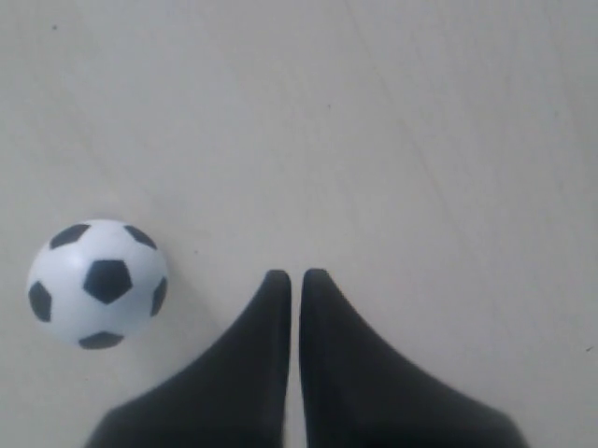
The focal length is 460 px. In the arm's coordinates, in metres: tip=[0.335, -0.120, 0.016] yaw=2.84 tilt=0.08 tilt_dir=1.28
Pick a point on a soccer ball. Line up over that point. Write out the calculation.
Soccer ball: pixel (98, 277)
Spot straight below the gripper: (302, 262)
Error right in the image ≈ -0.050 m
Error up in the image ≈ 0.015 m, ignoring height (the point only appears below the landing spot because of the viewpoint)
Image right, in the arm's axes = (cos(yaw), sin(yaw)) = (cos(2.84), sin(2.84)) = (-0.955, 0.297)
Image up, in the arm's axes = (-sin(yaw), cos(yaw)) = (-0.297, -0.955)
Move = error right × image right + error up × image up = -0.050 × (-0.955, 0.297) + 0.015 × (-0.297, -0.955) = (0.043, -0.029) m
New position = tip + move = (0.335, -0.120) + (0.043, -0.029) = (0.378, -0.149) m
Length of the move = √(0.043² + (-0.029)²) = 0.052 m
Already lined up (within 0.02 m)? 0.052 ≥ 0.02, so no
